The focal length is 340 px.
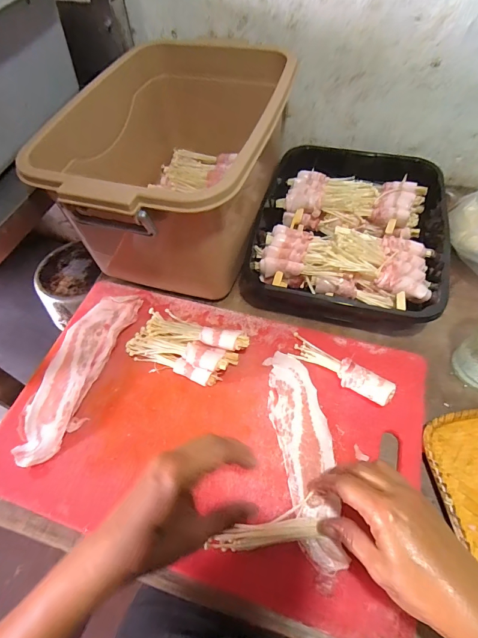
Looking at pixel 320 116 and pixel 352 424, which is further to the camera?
pixel 320 116

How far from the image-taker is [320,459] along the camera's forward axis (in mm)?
340

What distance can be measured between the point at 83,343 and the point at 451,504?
0.422 metres

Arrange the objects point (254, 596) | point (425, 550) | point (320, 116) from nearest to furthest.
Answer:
point (425, 550) → point (254, 596) → point (320, 116)

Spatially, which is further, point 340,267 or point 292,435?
point 340,267

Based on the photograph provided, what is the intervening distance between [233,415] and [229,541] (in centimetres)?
11.6

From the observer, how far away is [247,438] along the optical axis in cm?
36.1

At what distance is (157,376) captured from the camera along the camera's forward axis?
39.9 centimetres

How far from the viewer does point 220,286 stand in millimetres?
436

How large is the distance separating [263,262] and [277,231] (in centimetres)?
5.6

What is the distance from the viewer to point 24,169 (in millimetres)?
353

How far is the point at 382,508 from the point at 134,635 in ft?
1.279

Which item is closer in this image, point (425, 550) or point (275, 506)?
point (425, 550)

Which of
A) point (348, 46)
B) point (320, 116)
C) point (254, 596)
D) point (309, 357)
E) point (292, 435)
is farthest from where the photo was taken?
point (320, 116)

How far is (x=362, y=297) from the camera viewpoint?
0.428 m

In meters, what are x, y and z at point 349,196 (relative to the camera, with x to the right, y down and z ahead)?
(0.159, -0.175, 0.488)

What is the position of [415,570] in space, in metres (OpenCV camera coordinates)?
(0.115, 0.164, 0.222)

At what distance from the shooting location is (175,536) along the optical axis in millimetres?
241

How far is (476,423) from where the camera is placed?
35.4cm

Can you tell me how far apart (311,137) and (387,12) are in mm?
176

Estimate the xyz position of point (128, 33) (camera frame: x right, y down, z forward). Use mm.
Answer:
(-160, -414, 494)

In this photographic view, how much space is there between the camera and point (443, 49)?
421 mm

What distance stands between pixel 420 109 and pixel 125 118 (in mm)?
417
